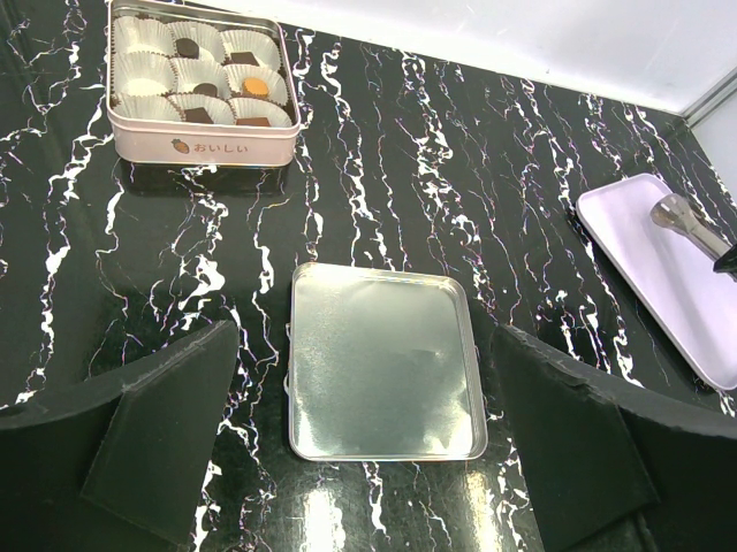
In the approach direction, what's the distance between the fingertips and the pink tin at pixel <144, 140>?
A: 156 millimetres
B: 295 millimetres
B: 295 millimetres
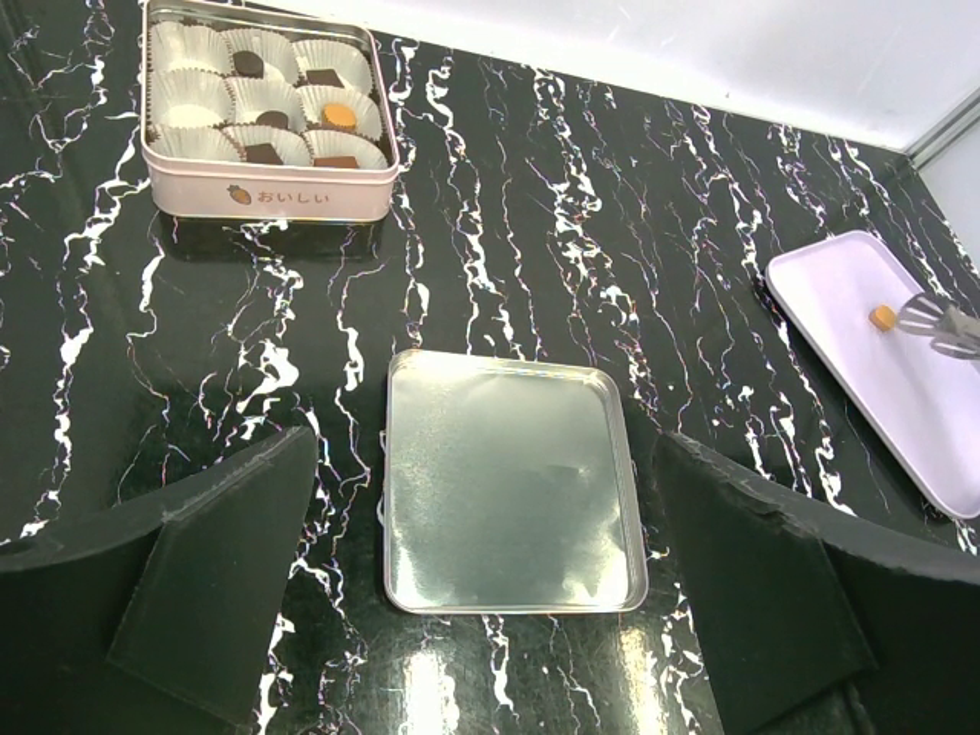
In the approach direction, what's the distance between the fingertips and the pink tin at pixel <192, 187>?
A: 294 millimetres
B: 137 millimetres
A: 294 millimetres
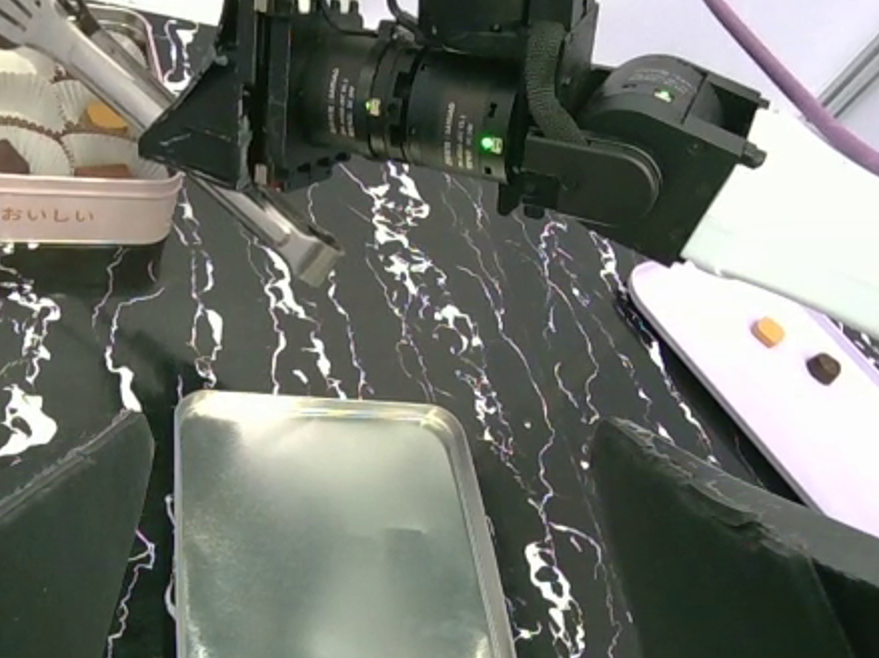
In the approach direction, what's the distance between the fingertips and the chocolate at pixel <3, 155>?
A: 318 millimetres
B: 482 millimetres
A: 318 millimetres
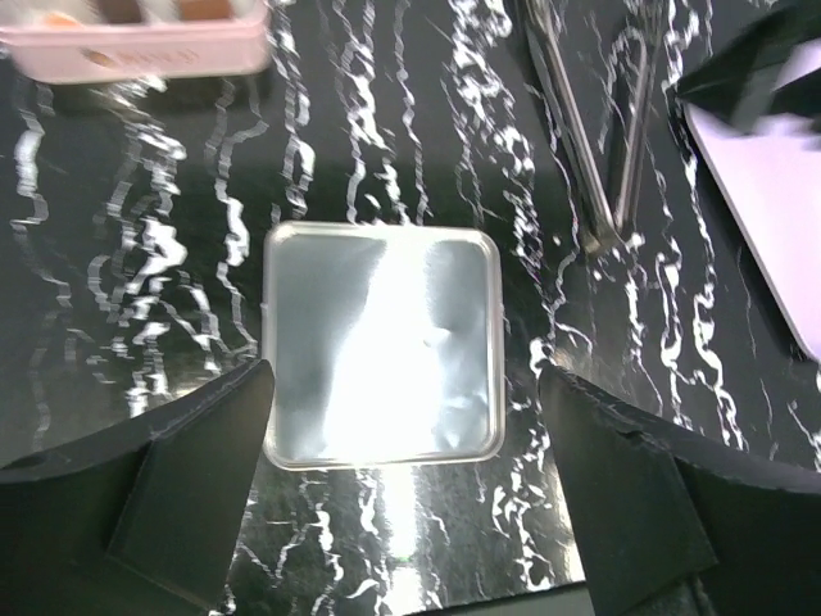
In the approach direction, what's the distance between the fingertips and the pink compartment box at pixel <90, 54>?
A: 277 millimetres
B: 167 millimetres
A: 277 millimetres
